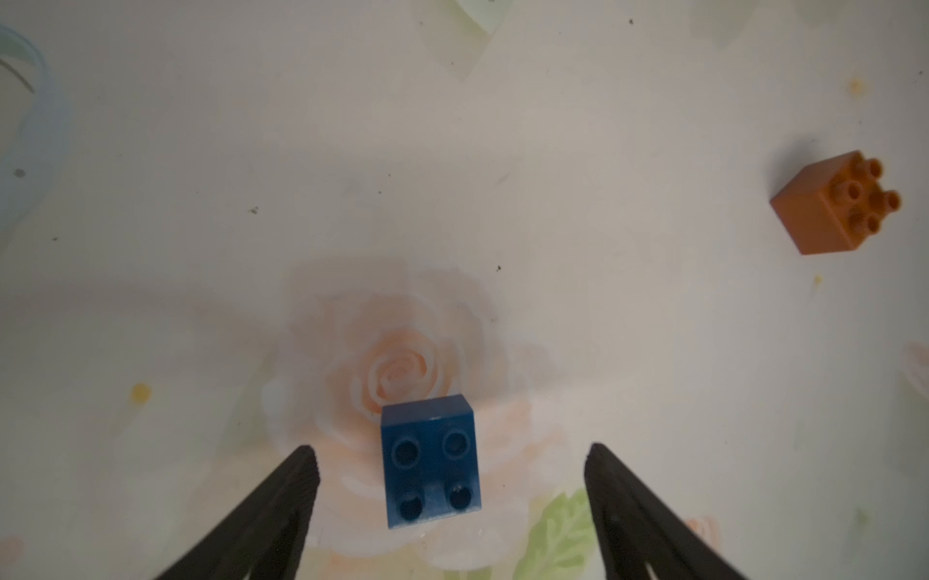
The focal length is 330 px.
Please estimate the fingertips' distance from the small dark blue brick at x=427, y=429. roughly 15 millimeters
